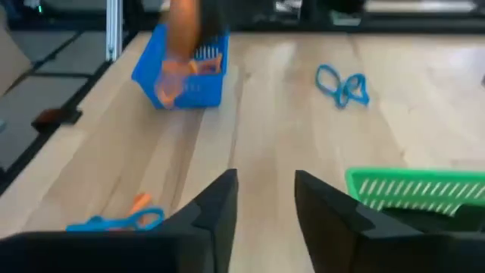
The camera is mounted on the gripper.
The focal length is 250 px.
### If the green basket near (435,190) were pushed a little toward the right edge of the frame, would it get farther from the centre? Format: JSON
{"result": "yes"}

### Panning which way, right or left, would be sensible if you want the green basket near (435,190) centred in the shot? Format: JSON
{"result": "right"}

